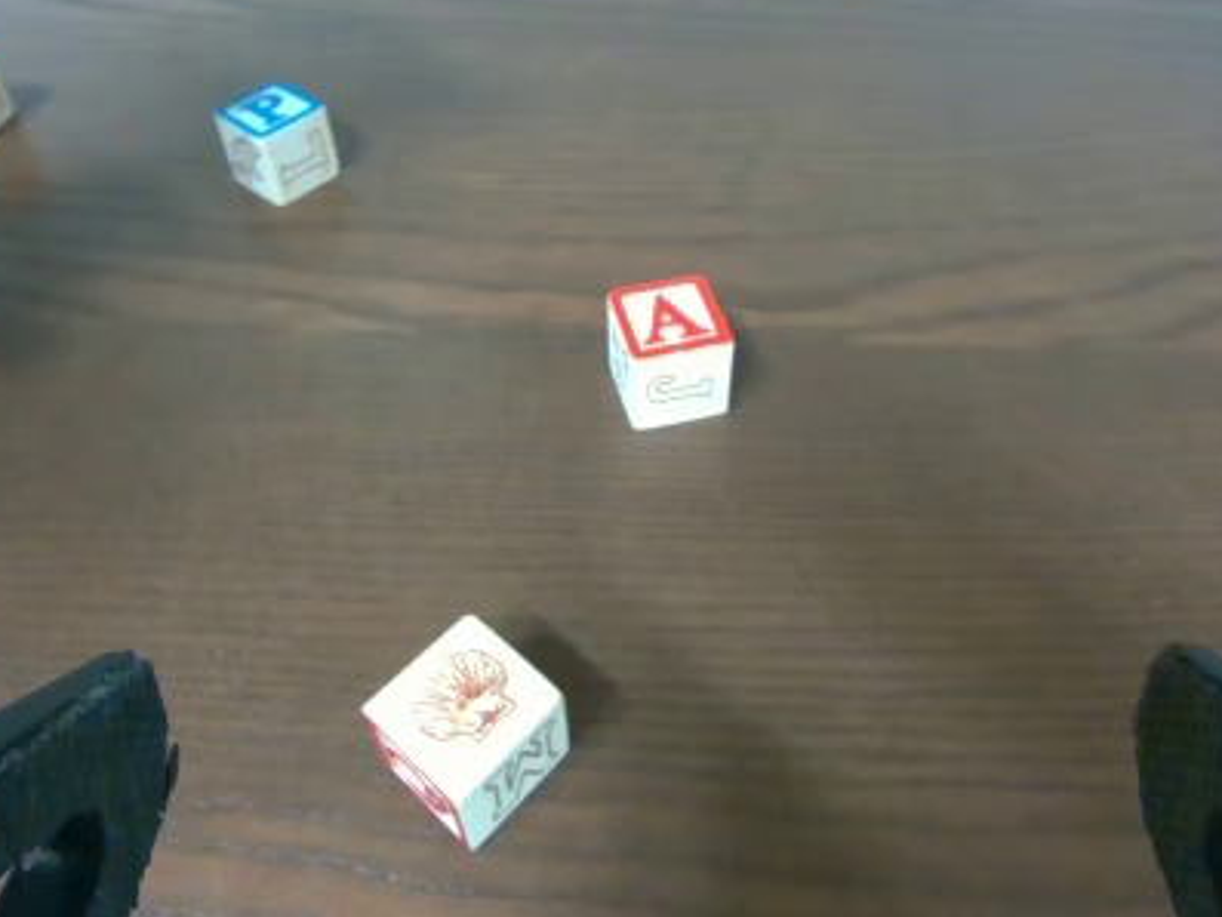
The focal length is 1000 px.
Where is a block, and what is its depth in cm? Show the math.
Pixel: (472, 733)
Edge pixels: (406, 664), (530, 788)
Span in pixels = sqrt((530 - 406)^2 + (788 - 664)^2) = 175 px
Real span: about 3.7 cm
Distance = focal length * real span / span in pixels = 1000 * 3.7 / 175 = 21.1 cm
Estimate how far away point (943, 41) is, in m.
0.453
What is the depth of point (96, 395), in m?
0.304
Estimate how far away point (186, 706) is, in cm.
23.6
